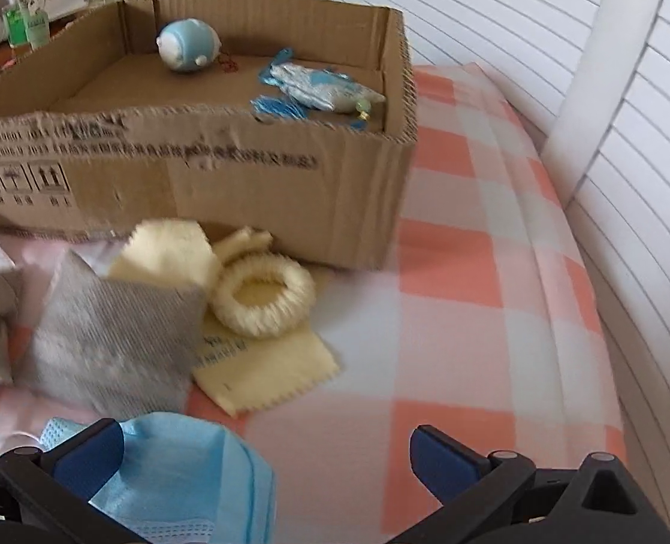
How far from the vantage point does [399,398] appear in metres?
0.177

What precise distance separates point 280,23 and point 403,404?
0.323m

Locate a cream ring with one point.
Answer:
(263,295)

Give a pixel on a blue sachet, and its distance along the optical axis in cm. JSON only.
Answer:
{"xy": [323, 85], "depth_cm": 26.4}

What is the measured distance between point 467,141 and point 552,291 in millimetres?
145

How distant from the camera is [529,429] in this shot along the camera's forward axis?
6.82 inches

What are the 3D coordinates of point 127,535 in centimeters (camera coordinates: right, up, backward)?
(-3.3, -4.3, -5.8)

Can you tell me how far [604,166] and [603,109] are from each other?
0.143 feet

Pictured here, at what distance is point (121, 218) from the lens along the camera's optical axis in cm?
19.7

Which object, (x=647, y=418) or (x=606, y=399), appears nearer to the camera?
(x=606, y=399)

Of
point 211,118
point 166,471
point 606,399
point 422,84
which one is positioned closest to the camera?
point 166,471

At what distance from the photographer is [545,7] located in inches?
13.41

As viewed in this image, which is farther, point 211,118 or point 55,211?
point 55,211

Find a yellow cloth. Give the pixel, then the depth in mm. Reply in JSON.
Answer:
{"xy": [266, 367], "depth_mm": 178}

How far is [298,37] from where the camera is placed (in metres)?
0.351

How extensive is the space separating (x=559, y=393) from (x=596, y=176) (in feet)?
0.669

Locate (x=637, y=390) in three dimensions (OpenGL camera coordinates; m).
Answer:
(0.242, -0.082, -0.284)

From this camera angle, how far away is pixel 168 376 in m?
0.156

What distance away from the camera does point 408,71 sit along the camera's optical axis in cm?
21.2

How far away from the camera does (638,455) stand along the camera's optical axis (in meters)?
0.278

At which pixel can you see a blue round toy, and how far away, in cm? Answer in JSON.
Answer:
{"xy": [188, 45], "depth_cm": 29.7}

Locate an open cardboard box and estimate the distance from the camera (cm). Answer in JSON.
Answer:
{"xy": [176, 175], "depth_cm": 17.6}
